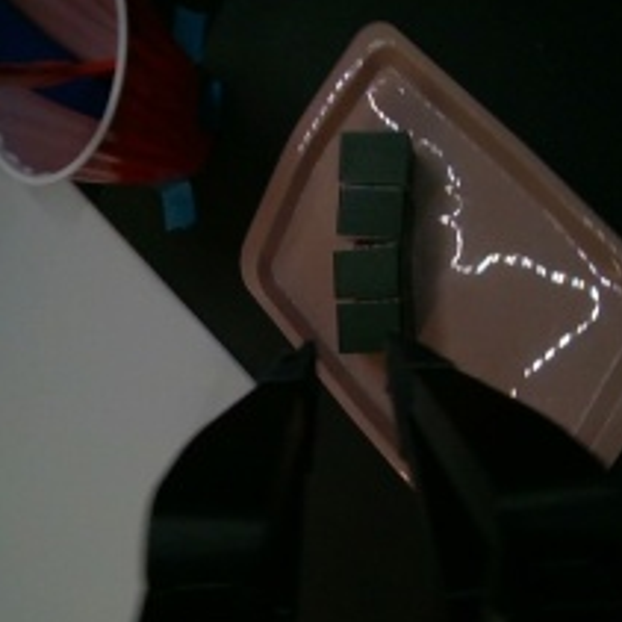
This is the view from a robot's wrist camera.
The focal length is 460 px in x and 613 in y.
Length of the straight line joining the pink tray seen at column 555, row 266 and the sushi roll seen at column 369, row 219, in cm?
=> 10.3 cm
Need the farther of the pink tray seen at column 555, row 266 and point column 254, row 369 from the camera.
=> point column 254, row 369
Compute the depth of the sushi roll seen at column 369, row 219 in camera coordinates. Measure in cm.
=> 24.9 cm
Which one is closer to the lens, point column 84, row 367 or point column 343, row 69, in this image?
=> point column 343, row 69
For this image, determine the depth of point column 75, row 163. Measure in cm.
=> 21.1 cm
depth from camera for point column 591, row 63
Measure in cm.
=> 23.6 cm
